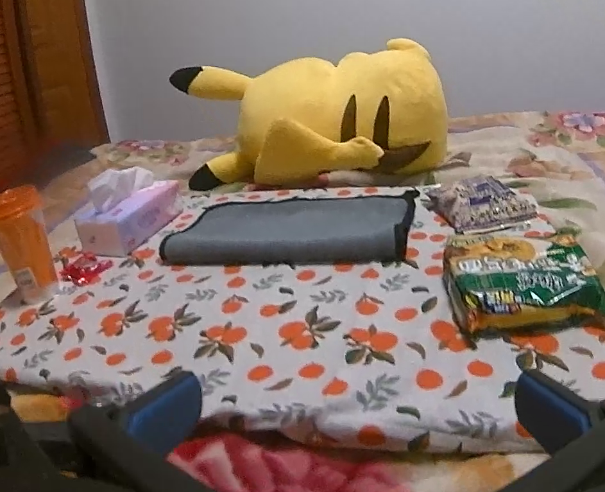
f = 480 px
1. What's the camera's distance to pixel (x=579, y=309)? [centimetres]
~35.7 centimetres
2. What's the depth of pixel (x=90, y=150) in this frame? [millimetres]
~1167 millimetres
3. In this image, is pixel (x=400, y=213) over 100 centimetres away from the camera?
no
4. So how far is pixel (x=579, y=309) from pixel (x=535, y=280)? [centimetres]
~4.8 centimetres
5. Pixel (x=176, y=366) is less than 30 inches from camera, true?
yes
